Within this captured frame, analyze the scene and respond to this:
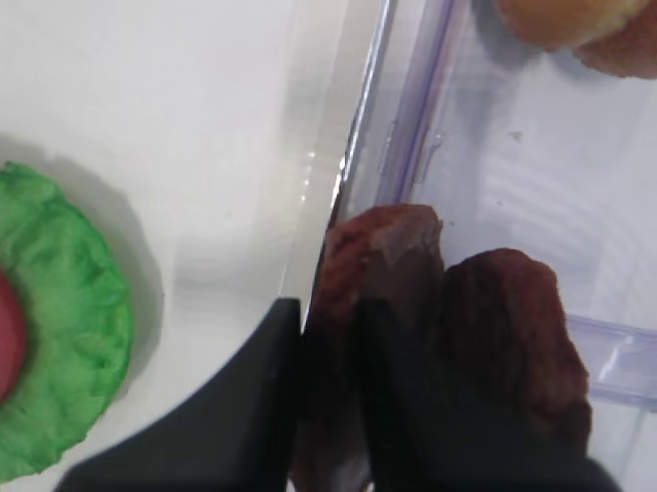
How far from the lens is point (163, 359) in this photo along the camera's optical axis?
19.5 cm

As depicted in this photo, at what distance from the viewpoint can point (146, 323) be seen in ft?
0.628

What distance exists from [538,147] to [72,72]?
0.559ft

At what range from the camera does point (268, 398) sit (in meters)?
0.076

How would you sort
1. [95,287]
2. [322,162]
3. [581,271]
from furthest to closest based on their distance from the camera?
[581,271] > [322,162] > [95,287]

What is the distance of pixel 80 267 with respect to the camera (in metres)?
0.164

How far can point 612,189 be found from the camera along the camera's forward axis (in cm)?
20.1

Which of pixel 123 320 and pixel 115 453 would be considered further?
pixel 123 320

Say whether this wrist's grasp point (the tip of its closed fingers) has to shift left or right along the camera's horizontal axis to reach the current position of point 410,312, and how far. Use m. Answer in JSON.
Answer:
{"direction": "right", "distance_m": 0.024}

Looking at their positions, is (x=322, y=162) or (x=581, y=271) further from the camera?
(x=581, y=271)

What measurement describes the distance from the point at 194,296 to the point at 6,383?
0.064 meters

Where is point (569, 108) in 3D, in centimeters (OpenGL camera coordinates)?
(9.0, 4.7, -19.2)

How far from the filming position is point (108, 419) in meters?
0.197

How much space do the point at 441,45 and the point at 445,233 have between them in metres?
0.070

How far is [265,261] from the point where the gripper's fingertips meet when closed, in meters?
0.075

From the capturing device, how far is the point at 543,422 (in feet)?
0.371

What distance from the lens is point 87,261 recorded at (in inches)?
6.45

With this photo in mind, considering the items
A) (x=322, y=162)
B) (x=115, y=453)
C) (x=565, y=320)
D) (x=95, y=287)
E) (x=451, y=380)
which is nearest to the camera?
(x=115, y=453)

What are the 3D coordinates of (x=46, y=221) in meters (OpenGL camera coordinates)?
(-0.090, 0.003, -0.160)

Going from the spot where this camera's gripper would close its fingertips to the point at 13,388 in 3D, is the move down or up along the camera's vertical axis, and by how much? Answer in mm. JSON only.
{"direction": "down", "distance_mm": 27}

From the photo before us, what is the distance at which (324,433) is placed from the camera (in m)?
0.108

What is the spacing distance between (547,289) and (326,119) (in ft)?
0.315

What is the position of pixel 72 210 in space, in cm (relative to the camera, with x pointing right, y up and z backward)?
(-8.1, 0.6, -15.8)

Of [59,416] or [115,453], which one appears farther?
[59,416]

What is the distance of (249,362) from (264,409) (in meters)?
0.016

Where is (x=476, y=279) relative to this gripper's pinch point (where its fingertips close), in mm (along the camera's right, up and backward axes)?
(45, 10, -32)

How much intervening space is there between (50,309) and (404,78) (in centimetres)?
14.5
